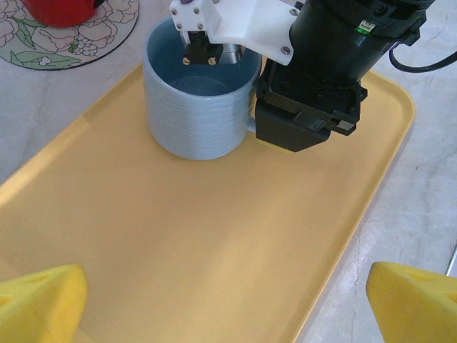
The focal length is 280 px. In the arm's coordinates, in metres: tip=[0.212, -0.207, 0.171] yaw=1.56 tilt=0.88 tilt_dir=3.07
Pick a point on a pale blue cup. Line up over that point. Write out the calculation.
Pale blue cup: at (200, 114)
Going straight down, the gripper lands at: (213, 290)
Gap right in the picture ~ -0.013 m
Gap up in the picture ~ 0.115 m
Picture right, in the arm's axes = (cos(yaw), sin(yaw)) = (cos(1.56), sin(1.56)) = (0.011, 1.000)
Picture up, in the arm's axes = (-sin(yaw), cos(yaw)) = (-1.000, 0.011)
Move = gap right * picture right + gap up * picture up = -0.013 * (0.011, 1.000) + 0.115 * (-1.000, 0.011) = (-0.115, -0.012) m
Target = tip + move = (0.212, -0.207) + (-0.115, -0.012) = (0.097, -0.219) m
Distance to move = sqrt((-0.115)**2 + (-0.012)**2) = 0.116 m
Lined up before moving (within 0.02 m)? 0.116 >= 0.02, so no
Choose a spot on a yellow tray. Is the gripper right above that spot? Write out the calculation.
Yellow tray: at (214, 236)
Going straight down, the gripper lands at: (213, 290)
Gap right in the picture ~ 0.001 m
Gap up in the picture ~ 0.044 m
Picture right, in the arm's axes = (cos(yaw), sin(yaw)) = (cos(1.56), sin(1.56)) = (0.011, 1.000)
Picture up, in the arm's axes = (-sin(yaw), cos(yaw)) = (-1.000, 0.011)
Move = gap right * picture right + gap up * picture up = 0.001 * (0.011, 1.000) + 0.044 * (-1.000, 0.011) = (-0.044, 0.001) m
Target = tip + move = (0.212, -0.207) + (-0.044, 0.001) = (0.168, -0.206) m
Distance to move = sqrt((-0.044)**2 + 0.001**2) = 0.044 m
Lined up (within 0.02 m)? 0.044 >= 0.02, so no
